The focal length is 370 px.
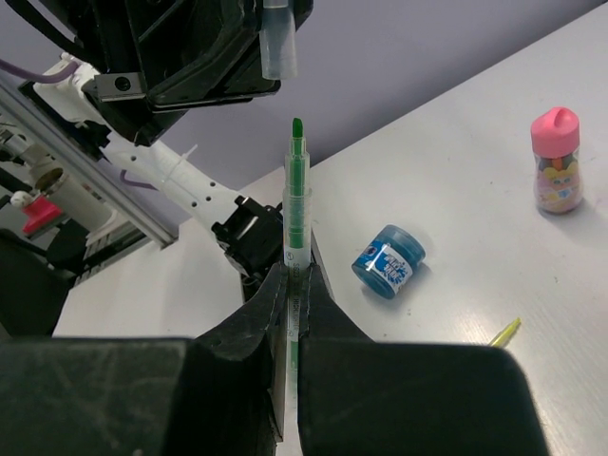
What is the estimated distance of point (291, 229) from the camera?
0.420 feet

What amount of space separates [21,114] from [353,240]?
557mm

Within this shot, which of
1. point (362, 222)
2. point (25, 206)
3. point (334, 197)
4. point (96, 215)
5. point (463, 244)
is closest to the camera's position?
point (463, 244)

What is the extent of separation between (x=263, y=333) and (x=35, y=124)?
2.293ft

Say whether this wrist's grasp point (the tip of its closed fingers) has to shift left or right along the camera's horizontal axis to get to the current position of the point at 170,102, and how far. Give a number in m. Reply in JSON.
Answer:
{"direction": "left", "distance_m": 0.052}

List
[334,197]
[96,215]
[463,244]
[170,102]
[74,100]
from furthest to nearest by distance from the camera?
[96,215]
[334,197]
[463,244]
[74,100]
[170,102]

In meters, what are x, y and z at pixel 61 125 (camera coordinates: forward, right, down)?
(0.453, -0.309, -0.122)

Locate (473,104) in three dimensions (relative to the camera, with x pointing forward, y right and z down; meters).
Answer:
(0.643, 0.280, -0.210)

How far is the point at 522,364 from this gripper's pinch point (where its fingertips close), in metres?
0.317

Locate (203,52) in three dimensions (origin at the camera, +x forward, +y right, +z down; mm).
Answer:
(127, -37, -59)

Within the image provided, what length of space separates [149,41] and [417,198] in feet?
1.567

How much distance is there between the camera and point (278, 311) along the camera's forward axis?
97mm

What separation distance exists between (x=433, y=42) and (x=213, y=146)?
1.515ft

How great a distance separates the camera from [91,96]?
12.02 inches

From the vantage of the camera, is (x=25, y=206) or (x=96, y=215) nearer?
(x=96, y=215)

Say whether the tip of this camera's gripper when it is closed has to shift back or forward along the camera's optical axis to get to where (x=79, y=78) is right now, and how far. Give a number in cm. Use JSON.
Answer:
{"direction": "forward", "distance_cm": 19.9}

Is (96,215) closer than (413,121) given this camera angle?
No

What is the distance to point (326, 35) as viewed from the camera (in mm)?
644

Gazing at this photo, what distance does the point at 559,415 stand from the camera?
320mm

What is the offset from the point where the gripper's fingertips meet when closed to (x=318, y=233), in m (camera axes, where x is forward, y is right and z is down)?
(0.465, 0.016, -0.006)

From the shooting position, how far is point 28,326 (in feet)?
4.829

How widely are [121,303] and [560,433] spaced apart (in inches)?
29.04

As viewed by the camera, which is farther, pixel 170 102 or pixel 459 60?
pixel 459 60

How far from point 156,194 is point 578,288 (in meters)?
0.721

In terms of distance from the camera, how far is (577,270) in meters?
0.389

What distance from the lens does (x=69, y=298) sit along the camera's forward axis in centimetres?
86.0

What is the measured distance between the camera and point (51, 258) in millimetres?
1534
